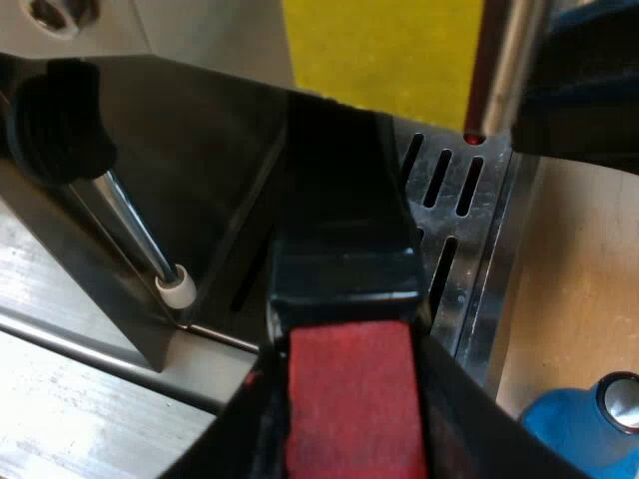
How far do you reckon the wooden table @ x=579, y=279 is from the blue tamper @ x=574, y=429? ~10.1 centimetres
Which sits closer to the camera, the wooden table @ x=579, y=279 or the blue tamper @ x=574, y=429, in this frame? the blue tamper
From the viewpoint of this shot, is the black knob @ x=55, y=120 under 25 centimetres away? yes
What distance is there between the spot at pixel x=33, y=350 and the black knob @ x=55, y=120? ~14.4 centimetres
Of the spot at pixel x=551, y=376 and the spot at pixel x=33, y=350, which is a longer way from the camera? the spot at pixel x=551, y=376
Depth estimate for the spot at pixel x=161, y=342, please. ~24.3 centimetres
